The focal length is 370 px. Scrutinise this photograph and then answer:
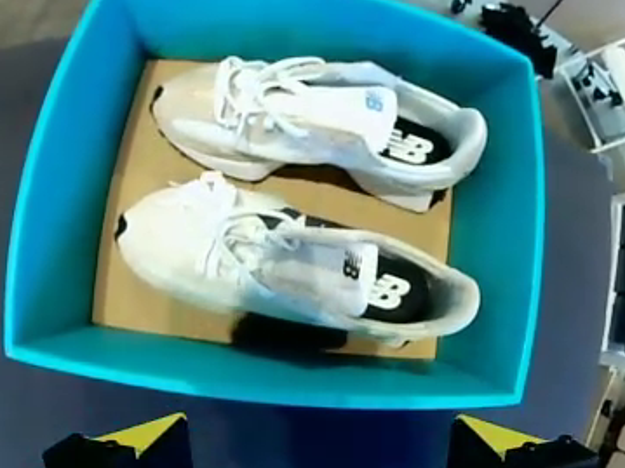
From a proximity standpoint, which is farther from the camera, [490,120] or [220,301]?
[490,120]

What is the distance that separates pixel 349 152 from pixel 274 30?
5.63 inches

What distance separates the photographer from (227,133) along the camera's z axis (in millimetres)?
280

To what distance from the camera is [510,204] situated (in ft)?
0.917

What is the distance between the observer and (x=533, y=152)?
0.255 m

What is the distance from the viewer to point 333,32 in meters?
0.293

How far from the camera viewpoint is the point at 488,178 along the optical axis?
31.7 centimetres

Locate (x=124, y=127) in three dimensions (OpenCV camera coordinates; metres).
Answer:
(-0.191, -0.115, 0.331)

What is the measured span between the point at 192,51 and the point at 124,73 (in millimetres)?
73

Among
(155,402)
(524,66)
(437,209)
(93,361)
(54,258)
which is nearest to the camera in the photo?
(93,361)

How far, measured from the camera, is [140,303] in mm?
315

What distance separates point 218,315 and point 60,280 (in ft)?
0.487

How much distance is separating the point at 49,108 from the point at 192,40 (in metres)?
0.169

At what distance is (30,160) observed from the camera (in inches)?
7.44

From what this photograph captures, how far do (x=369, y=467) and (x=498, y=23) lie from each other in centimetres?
178.6

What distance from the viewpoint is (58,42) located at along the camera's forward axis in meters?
0.336

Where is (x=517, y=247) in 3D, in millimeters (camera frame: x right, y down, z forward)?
(165, 6, 263)

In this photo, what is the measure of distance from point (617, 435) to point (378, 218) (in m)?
2.014

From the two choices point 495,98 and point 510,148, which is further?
point 495,98

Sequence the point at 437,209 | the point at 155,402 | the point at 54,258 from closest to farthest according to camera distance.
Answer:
1. the point at 54,258
2. the point at 155,402
3. the point at 437,209

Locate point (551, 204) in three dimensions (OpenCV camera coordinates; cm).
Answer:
(32.0, -5.1, 42.2)

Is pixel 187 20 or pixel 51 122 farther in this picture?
pixel 187 20

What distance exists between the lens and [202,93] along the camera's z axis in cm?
27.7
